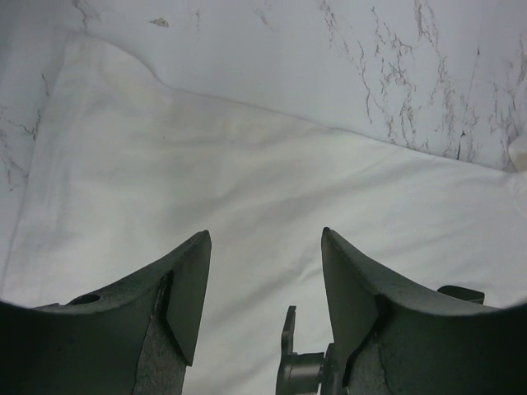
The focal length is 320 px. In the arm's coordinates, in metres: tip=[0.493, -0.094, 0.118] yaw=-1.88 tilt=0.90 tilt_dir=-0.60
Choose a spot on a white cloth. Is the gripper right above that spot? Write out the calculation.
White cloth: at (143, 164)
Where the gripper would land: (220, 219)
Gap right in the image: about -0.054 m
Gap up in the image: about 0.041 m
Image right, in the arm's axes = (cos(yaw), sin(yaw)) = (cos(-1.88), sin(-1.88)) = (-0.304, -0.953)
Image up, in the arm's axes = (-sin(yaw), cos(yaw)) = (0.953, -0.304)
Move = gap right * image right + gap up * image up = -0.054 * (-0.304, -0.953) + 0.041 * (0.953, -0.304) = (0.055, 0.039) m
Goal = tip + move = (0.493, -0.094) + (0.055, 0.039) = (0.548, -0.055) m
Length of the move = sqrt(0.055^2 + 0.039^2) = 0.067 m
Lined up (within 0.02 m)? 0.067 >= 0.02, so no
